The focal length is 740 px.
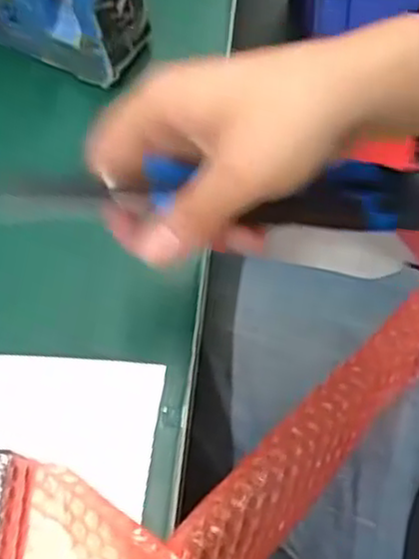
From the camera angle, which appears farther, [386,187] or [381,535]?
[381,535]

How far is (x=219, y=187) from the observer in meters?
0.30

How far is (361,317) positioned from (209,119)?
0.24m

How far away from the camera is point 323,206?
36.6cm

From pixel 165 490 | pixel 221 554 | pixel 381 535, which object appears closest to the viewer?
pixel 221 554

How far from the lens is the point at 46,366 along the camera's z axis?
1.280 feet

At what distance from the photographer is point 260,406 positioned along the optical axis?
51.3 cm

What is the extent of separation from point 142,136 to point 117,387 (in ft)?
0.44

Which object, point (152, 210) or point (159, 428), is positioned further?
point (159, 428)

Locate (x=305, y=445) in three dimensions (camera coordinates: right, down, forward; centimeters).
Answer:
(4.8, 8.3, 36.2)

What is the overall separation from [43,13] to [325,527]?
38.0cm

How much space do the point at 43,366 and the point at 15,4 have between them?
0.23 meters

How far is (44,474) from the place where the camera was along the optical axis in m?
0.35

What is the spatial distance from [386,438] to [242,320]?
130 millimetres

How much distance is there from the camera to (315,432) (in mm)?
368

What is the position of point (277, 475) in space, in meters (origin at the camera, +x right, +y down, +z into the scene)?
(0.033, 0.093, 0.346)

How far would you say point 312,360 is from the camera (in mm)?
497

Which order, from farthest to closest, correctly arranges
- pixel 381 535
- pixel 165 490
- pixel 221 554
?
1. pixel 381 535
2. pixel 165 490
3. pixel 221 554

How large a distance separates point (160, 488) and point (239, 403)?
0.576 ft

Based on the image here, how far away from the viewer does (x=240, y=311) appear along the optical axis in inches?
20.76

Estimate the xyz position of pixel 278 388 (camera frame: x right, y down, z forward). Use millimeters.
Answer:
(48, 76, 508)

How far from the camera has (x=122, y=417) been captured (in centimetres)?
37.8

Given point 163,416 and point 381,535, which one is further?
point 381,535
